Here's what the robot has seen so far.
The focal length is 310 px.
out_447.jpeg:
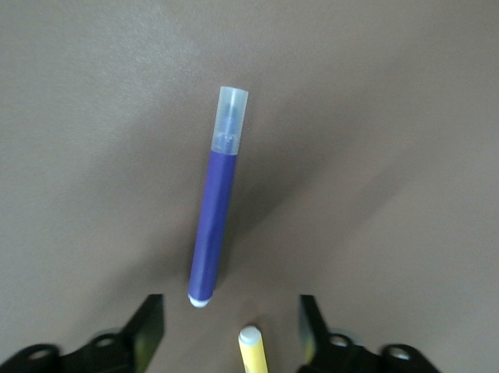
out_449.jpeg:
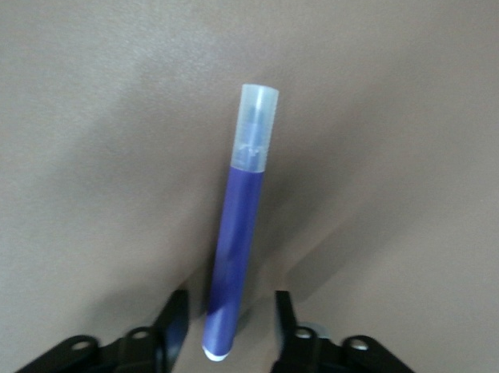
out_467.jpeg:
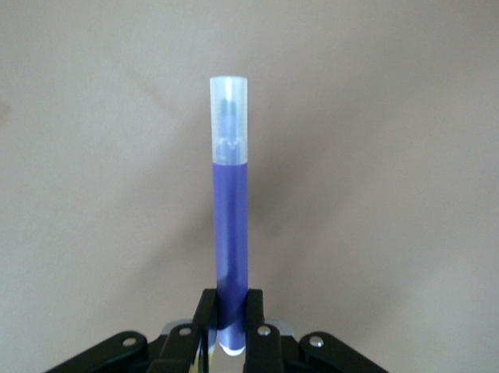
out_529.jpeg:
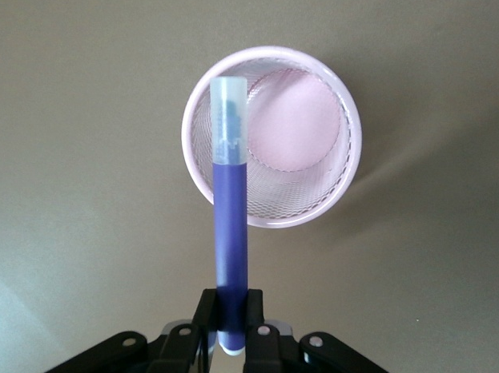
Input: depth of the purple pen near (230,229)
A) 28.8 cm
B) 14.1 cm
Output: B)
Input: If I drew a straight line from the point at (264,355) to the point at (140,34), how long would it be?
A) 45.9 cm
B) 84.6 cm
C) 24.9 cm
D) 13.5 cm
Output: C)
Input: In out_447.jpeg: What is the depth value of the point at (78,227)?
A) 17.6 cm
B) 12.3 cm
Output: A)
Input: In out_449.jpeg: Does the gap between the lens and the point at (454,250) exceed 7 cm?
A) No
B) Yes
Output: B)
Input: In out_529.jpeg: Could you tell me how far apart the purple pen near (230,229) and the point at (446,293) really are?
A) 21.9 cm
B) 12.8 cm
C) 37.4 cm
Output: A)
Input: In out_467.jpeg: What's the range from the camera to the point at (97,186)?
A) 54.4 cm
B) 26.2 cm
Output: B)
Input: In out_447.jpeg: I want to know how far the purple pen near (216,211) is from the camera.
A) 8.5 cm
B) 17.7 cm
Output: B)
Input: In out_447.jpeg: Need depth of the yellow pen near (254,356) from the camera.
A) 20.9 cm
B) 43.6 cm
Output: A)
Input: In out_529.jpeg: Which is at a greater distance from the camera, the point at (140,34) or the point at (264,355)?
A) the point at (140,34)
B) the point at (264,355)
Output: A)
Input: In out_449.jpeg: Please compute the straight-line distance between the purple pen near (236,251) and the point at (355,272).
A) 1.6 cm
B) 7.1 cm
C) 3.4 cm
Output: B)
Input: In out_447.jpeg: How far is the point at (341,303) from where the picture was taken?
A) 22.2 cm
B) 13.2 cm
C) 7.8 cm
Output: A)
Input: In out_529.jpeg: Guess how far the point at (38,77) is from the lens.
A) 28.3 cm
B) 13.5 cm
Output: A)
